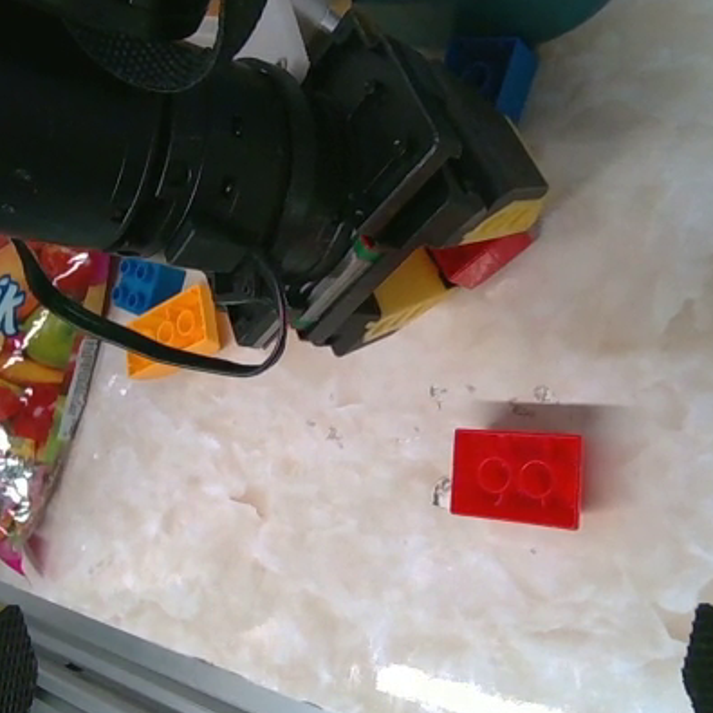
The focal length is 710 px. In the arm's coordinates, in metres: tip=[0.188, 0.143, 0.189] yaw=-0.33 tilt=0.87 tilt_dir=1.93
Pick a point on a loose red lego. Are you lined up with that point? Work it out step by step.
Loose red lego: pixel (517, 477)
Spot straight below the gripper: (681, 553)
Offset right in the image ≈ -0.048 m
Offset up in the image ≈ 0.027 m
Image right, in the arm's axes = (cos(yaw), sin(yaw)) = (cos(-0.33), sin(-0.33)) = (0.946, -0.324)
Image up, in the arm's axes = (-sin(yaw), cos(yaw)) = (0.324, 0.946)
Move = offset right × image right + offset up × image up = -0.048 × (0.946, -0.324) + 0.027 × (0.324, 0.946) = (-0.037, 0.041) m
Target = tip + move = (0.188, 0.143) + (-0.037, 0.041) = (0.151, 0.184) m
Distance to move = √((-0.037)² + 0.041²) = 0.055 m
Lined up (within 0.02 m)? 0.055 ≥ 0.02, so no
